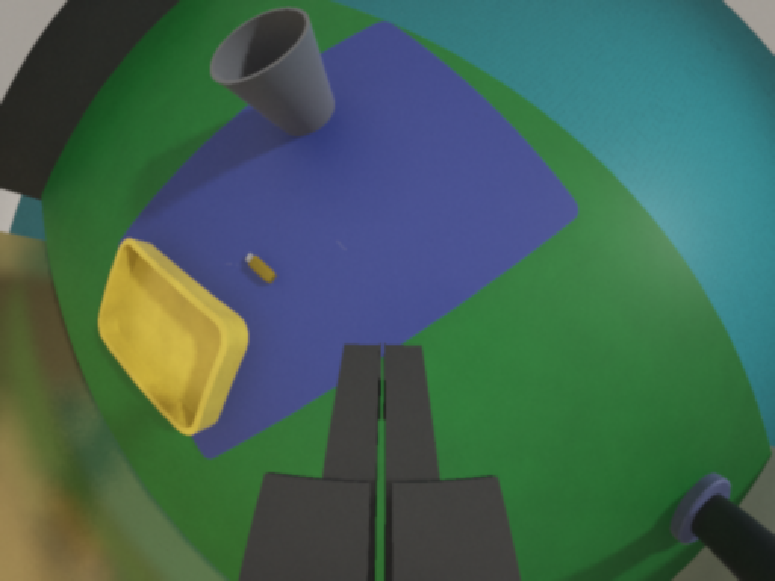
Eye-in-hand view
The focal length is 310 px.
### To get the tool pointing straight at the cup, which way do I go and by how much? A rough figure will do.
Left: 7 centimeters and up: 12 centimeters.

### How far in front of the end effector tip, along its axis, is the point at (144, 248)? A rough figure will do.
Approx. 17 centimeters.

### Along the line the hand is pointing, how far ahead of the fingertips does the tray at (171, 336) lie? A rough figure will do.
Approx. 14 centimeters.

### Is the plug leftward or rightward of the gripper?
Left.

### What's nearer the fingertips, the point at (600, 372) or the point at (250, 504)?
The point at (600, 372).

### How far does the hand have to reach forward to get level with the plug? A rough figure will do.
Approx. 15 centimeters.

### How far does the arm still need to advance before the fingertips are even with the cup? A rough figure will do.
Approx. 15 centimeters.

